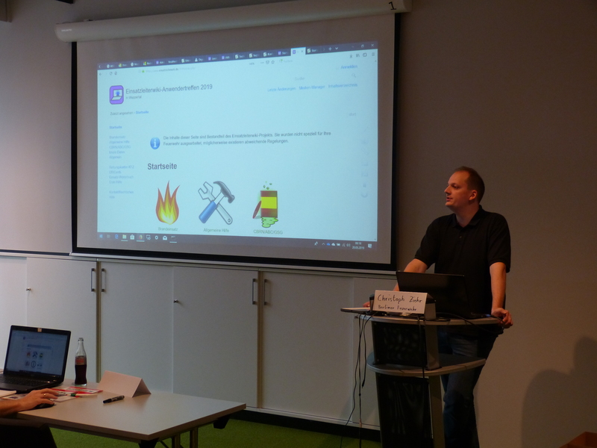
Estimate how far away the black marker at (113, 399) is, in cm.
469.1
